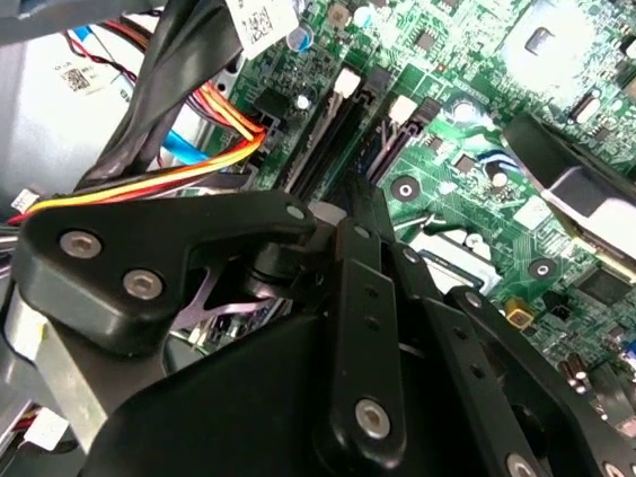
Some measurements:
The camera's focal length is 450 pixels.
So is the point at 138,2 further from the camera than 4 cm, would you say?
yes
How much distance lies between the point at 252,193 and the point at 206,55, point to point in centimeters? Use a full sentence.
Taking depth into account, the point at 252,193 and the point at 206,55 are 3.4 cm apart.
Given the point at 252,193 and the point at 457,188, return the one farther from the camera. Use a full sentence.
As for the point at 252,193 and the point at 457,188, the farther away is the point at 457,188.
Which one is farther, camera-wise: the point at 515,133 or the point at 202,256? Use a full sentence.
Seen from the camera, of the point at 515,133 and the point at 202,256 the further one is the point at 515,133.
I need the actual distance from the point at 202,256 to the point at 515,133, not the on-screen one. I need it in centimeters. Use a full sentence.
From the point at 202,256 to the point at 515,133 it is 9.9 cm.
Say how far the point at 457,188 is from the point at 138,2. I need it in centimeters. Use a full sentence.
The point at 457,188 and the point at 138,2 sit about 13.2 cm from each other.
